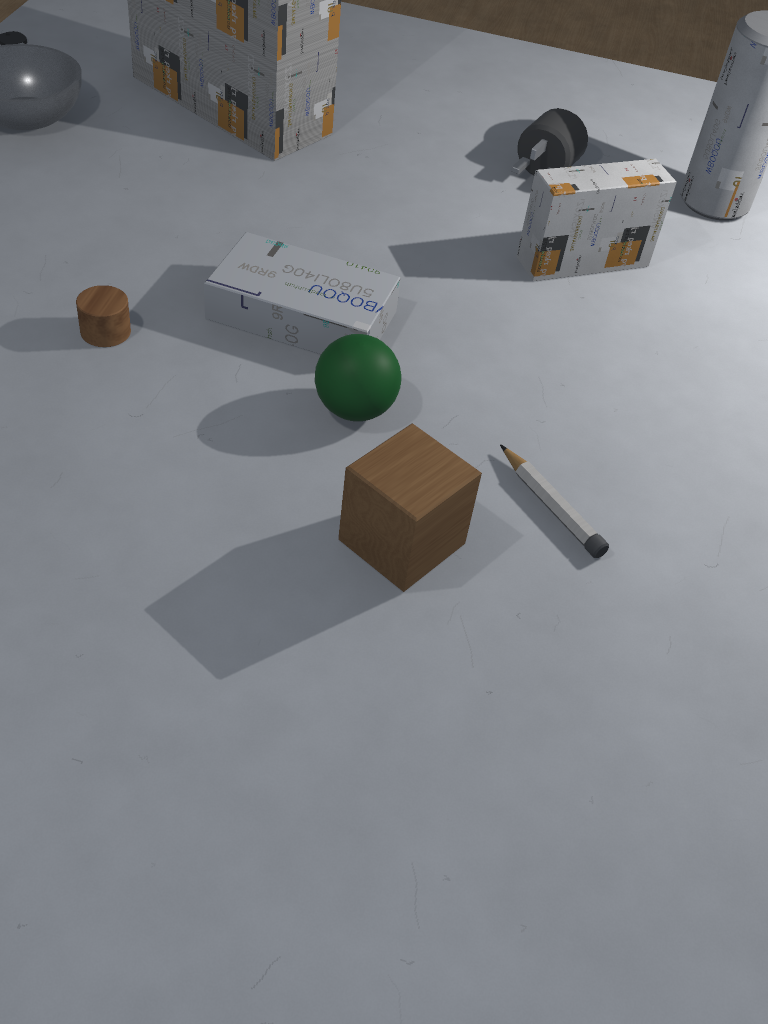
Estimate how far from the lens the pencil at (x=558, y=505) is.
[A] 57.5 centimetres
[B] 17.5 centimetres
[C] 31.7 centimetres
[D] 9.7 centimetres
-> [A]
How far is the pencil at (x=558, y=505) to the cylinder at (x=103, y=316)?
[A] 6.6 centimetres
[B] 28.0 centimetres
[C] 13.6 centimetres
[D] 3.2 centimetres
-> [B]
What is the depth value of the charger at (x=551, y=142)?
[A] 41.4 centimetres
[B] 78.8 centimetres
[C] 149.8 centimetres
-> [B]
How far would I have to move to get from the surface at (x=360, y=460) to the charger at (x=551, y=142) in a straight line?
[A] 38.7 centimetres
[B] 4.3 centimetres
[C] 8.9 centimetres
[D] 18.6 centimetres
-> [A]
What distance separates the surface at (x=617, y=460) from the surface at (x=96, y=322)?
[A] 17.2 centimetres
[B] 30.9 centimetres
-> [B]
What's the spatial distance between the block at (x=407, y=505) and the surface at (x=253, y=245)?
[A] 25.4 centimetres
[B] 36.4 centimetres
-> [A]
